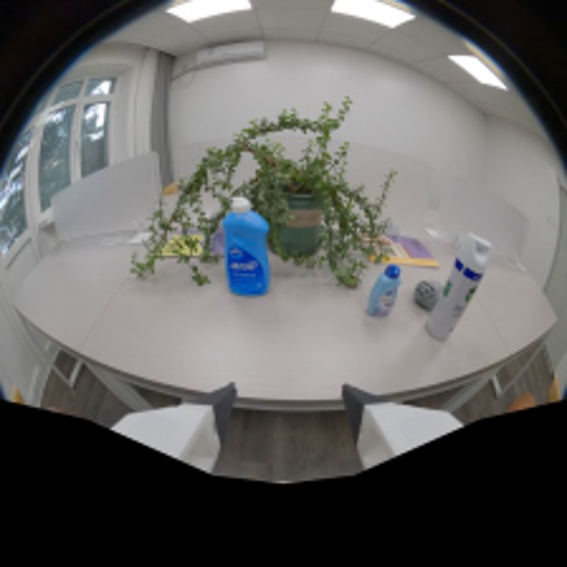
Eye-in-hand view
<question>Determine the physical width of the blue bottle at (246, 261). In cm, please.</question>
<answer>6.8 centimetres</answer>
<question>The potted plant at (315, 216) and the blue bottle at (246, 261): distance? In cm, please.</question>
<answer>21.9 centimetres</answer>
